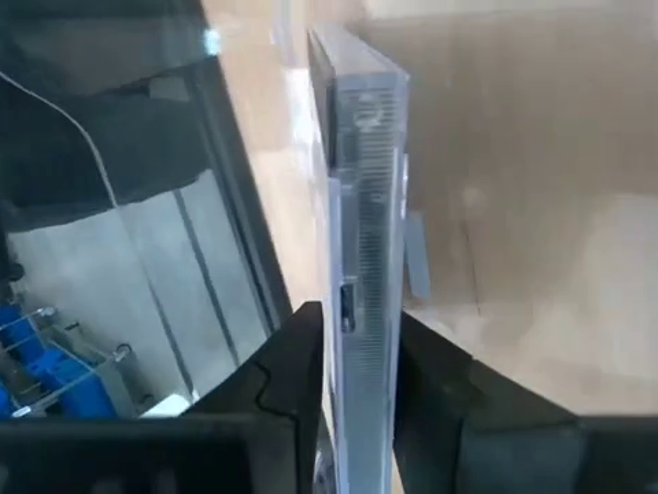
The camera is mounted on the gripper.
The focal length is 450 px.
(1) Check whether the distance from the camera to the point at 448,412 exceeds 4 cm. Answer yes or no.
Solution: Yes.
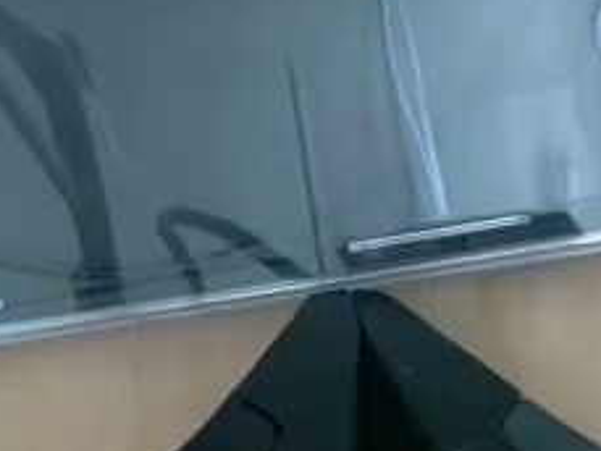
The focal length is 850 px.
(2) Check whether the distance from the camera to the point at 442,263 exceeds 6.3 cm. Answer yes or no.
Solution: Yes.
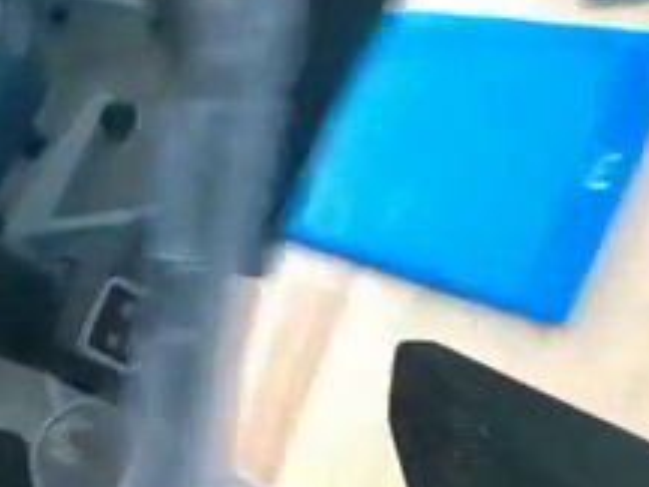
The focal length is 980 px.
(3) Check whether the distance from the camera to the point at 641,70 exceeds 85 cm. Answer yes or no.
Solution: No.
